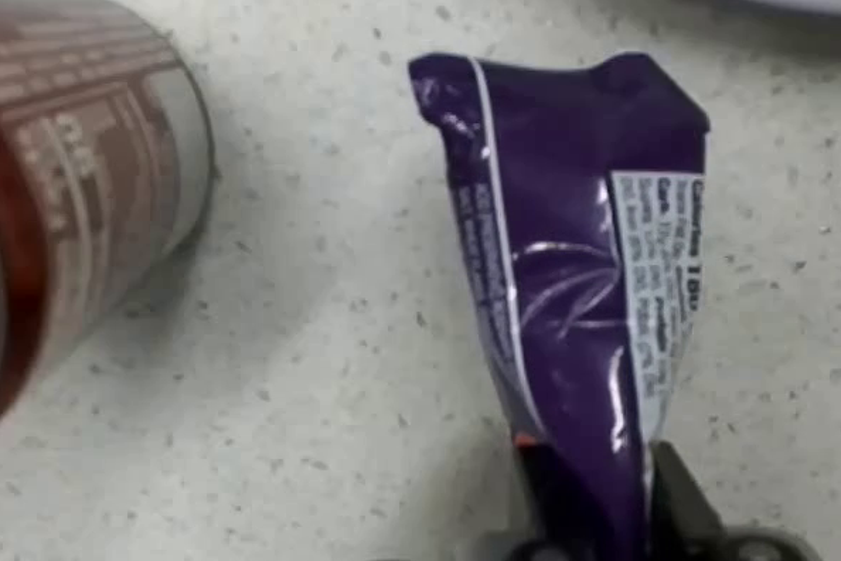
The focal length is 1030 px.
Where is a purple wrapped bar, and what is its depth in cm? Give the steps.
Position in the image: (578, 258)
Endpoints: (486, 342), (700, 282)
Apparent size = √((700 − 486)² + (342 − 282)²) = 222 px
Physical size ≈ 3.2 cm
Depth = focal length × physical size / apparent size = 1030 × 3.2 / 222 = 14.8 cm
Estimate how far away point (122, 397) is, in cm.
22.2
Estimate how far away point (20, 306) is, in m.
0.11
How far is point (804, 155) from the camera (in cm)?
19.9
